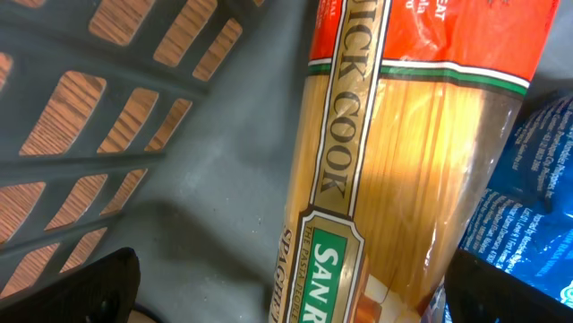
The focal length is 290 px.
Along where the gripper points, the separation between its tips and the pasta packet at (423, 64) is 0.5 inches.
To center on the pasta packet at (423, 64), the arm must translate right.
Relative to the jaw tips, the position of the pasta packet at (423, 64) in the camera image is higher.
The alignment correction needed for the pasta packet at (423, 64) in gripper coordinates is 1.5 inches to the right and 2.4 inches up.
